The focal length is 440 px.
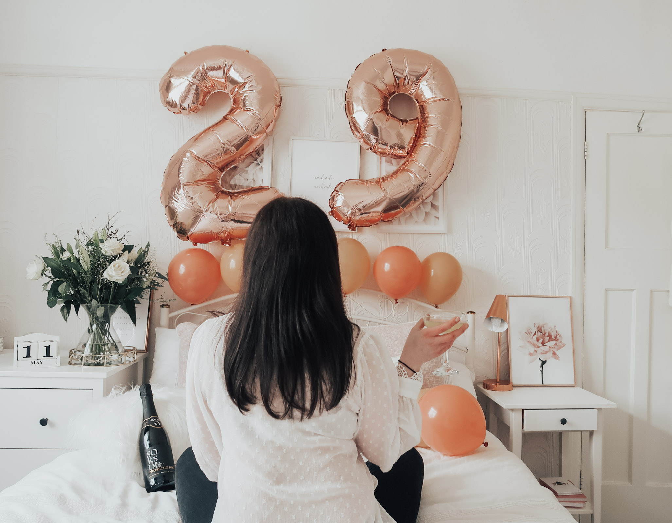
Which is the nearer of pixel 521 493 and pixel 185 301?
pixel 521 493

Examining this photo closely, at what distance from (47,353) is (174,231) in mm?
708

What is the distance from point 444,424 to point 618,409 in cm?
128

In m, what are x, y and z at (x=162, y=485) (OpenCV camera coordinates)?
(-0.49, 0.63, 1.25)

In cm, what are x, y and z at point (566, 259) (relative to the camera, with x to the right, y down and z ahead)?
(113, -1, 217)

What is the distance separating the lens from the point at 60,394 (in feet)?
5.47

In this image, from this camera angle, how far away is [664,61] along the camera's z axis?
2215mm

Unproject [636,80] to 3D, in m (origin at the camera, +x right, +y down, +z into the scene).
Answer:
(1.50, -0.90, 2.21)

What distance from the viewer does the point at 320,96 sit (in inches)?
83.7

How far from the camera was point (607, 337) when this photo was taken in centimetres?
217

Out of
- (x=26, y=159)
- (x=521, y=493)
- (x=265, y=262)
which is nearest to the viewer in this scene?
(x=265, y=262)

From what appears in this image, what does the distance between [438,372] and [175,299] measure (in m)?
1.25

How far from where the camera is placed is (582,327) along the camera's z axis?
2166mm

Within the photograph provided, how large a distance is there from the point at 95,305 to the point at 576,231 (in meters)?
2.19

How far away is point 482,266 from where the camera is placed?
2150 mm

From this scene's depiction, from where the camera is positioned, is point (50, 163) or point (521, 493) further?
point (50, 163)

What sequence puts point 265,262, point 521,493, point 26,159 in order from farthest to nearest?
point 26,159
point 521,493
point 265,262

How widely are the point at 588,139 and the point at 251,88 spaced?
1646mm

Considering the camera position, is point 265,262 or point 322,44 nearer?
point 265,262

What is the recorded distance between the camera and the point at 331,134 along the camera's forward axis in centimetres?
213

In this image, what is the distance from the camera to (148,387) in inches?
57.6

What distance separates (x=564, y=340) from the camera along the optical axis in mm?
2115

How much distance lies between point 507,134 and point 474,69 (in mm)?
362
